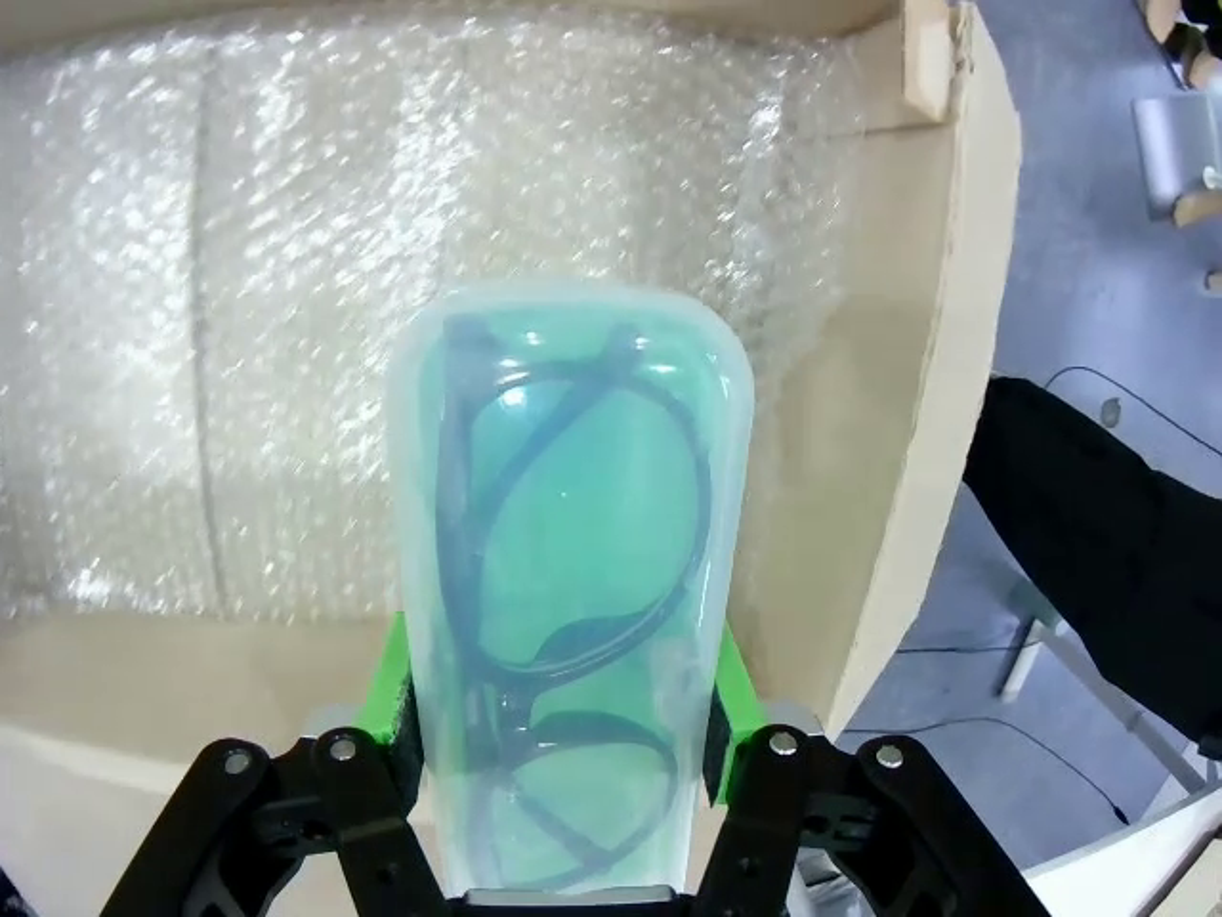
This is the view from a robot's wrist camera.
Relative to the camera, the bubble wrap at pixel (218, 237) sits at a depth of 0.22 m.
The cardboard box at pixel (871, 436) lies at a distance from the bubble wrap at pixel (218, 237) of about 0.23 m.
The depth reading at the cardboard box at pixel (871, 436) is 0.19 m.
